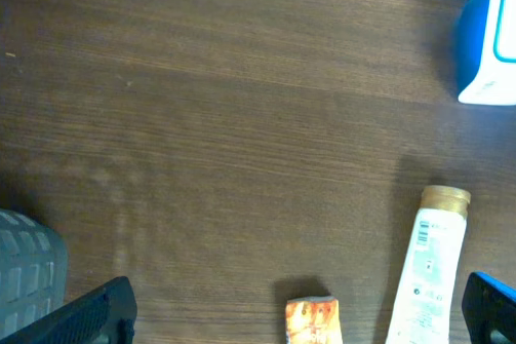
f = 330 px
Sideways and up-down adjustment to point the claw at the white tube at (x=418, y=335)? 4.7 inches to the right, 8.7 inches down
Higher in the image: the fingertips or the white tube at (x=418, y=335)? the fingertips
